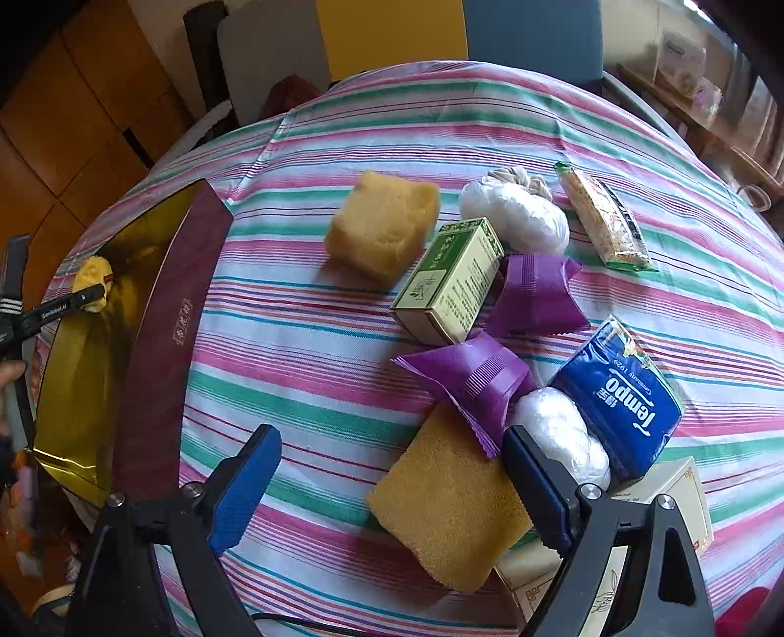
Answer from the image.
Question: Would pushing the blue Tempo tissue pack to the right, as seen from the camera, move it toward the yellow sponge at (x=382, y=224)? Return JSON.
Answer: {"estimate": "no"}

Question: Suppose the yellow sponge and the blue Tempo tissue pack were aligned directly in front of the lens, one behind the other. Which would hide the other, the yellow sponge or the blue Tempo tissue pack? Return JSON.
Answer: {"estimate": "the blue Tempo tissue pack"}

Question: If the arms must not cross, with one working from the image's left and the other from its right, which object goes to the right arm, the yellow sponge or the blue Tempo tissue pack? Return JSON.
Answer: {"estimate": "the blue Tempo tissue pack"}

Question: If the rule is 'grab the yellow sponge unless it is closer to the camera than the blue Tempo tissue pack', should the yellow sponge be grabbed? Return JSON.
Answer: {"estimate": "yes"}

